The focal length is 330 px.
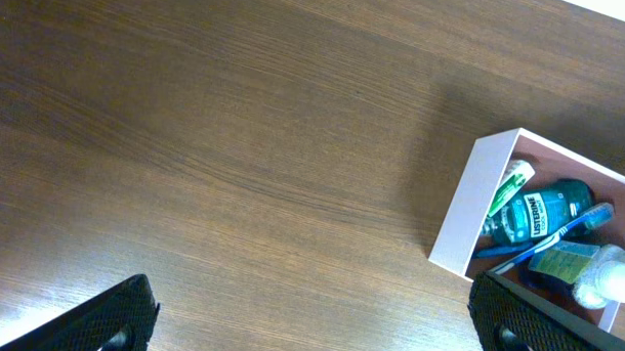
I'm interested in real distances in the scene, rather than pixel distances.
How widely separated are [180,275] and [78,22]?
14.83 inches

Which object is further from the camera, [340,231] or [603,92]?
[603,92]

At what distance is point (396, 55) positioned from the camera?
48.5cm

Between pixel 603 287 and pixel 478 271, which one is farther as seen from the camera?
pixel 478 271

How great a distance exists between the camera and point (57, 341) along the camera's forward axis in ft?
0.203

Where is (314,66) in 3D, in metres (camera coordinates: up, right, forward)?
(0.157, 0.002, 0.476)

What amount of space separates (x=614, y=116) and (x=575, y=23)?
0.157 m

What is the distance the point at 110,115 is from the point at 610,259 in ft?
2.126

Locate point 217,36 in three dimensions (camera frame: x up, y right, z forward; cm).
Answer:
(19.7, -13.4, 47.0)

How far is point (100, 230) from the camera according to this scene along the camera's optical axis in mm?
444

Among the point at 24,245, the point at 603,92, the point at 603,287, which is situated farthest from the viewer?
the point at 603,92

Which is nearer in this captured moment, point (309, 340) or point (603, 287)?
point (603, 287)

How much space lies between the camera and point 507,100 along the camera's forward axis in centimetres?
49.1

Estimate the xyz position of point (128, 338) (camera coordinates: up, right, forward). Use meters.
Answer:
(-0.041, -0.046, 0.084)

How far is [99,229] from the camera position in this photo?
17.47 inches

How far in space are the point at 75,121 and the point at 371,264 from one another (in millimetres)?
449

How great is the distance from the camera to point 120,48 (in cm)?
46.0

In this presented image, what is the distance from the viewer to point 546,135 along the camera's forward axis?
49.1 cm

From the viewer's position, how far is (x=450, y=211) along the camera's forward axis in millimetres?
463

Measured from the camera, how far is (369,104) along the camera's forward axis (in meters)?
0.478

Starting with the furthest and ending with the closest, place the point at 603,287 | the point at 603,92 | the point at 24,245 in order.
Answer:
1. the point at 603,92
2. the point at 24,245
3. the point at 603,287

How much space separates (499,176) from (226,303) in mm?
381

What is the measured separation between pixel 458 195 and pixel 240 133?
1.041 feet
